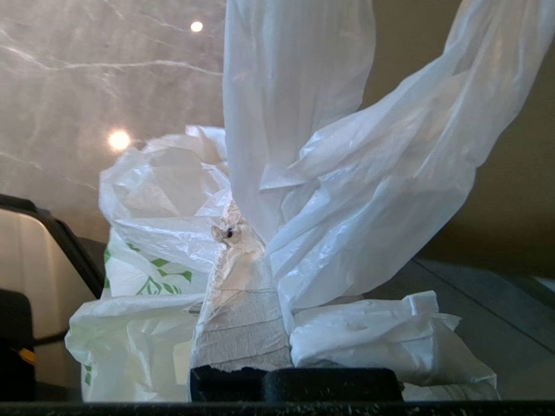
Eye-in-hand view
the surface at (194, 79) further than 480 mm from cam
yes
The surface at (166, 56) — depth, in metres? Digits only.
0.738
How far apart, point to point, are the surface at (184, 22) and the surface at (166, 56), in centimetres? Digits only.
8.0
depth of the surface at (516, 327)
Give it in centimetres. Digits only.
90.3
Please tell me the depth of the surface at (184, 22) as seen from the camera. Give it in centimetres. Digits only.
75.0
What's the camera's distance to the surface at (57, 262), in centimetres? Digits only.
43.5
